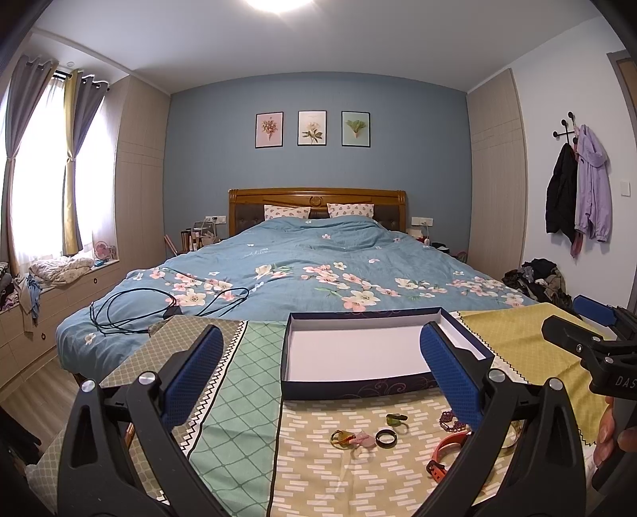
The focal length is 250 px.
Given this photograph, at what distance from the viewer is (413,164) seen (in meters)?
2.346

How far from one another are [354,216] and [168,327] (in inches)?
76.74

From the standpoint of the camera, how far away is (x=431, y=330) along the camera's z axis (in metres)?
0.098

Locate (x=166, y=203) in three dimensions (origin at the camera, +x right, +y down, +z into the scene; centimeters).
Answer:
(-185.7, -63.0, 247.1)

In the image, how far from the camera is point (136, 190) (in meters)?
1.955

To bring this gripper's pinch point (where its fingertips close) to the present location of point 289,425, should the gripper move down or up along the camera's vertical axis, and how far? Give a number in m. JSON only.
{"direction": "down", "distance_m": 0.146}

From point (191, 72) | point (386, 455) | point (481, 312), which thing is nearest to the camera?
point (386, 455)

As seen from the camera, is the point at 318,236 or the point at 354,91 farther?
the point at 354,91

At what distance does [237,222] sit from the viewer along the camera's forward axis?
7.836 feet

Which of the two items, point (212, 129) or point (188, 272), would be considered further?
point (212, 129)

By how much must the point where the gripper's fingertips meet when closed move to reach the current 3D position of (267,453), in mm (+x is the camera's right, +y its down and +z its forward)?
(-51, 154, 44)

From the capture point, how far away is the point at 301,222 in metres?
2.143

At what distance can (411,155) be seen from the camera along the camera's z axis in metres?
2.328

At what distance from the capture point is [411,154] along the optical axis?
232.6 centimetres

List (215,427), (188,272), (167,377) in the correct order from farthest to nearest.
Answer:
(188,272) > (215,427) > (167,377)

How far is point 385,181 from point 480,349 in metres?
2.324

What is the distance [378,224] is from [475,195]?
130.6 centimetres

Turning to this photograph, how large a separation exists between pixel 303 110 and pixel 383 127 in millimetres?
859

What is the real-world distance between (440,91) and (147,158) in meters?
3.415

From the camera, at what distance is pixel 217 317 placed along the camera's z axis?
2.096 feet

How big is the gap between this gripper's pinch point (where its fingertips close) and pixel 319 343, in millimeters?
276

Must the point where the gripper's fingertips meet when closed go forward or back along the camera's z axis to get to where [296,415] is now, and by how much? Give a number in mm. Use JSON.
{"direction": "forward", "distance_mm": 101}

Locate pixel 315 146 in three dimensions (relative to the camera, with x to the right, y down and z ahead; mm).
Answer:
(-62, -1122, 2333)

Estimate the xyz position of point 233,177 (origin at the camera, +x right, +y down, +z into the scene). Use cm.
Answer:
(-93.9, -84.5, 240.7)

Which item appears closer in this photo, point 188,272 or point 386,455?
point 386,455

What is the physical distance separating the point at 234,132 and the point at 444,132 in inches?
91.70

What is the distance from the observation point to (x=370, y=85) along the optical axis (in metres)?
2.168
